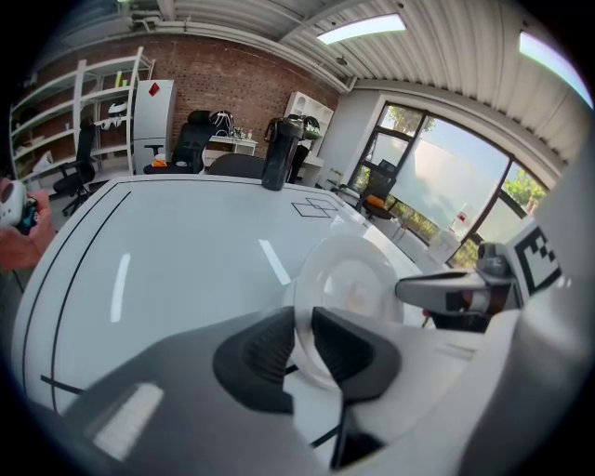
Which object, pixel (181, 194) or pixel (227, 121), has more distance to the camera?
Looks like pixel (227, 121).
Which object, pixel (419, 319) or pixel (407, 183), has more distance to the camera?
Looks like pixel (407, 183).
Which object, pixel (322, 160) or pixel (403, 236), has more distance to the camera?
Looks like pixel (322, 160).
